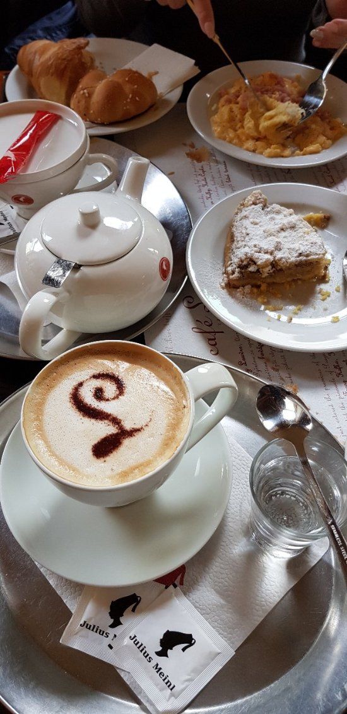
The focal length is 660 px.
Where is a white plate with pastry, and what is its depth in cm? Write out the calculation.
Position in the image: (103, 97)
Edges: (14, 67), (178, 98)
Apparent size = √((178 − 14)² + (98 − 67)²) = 167 px
Physical size ≈ 17.1 cm
Distance = focal length × physical size ÷ apparent size = 660 × 17.1 ÷ 167 = 67.6 cm
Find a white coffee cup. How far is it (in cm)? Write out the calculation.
Position in the image: (190, 439)
Edges: (59, 488), (231, 374)
Apparent size = √((231 − 59)² + (488 − 374)²) = 206 px
Physical size ≈ 11.2 cm
Distance = focal length × physical size ÷ apparent size = 660 × 11.2 ÷ 206 = 35.9 cm
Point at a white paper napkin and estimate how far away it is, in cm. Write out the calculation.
Position in the image: (229, 567)
Edges: (70, 610), (325, 539)
Apparent size = √((325 − 70)² + (610 − 539)²) = 265 px
Physical size ≈ 15.0 cm
Distance = focal length × physical size ÷ apparent size = 660 × 15.0 ÷ 265 = 37.4 cm
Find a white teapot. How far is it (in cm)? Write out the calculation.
Position in the image: (91, 263)
Edges: (23, 349), (148, 162)
Apparent size = √((148 − 23)² + (349 − 162)²) = 225 px
Physical size ≈ 15.1 cm
Distance = focal length × physical size ÷ apparent size = 660 × 15.1 ÷ 225 = 44.3 cm
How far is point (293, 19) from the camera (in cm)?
77.0
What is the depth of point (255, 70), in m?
0.715
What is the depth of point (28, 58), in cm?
67.3
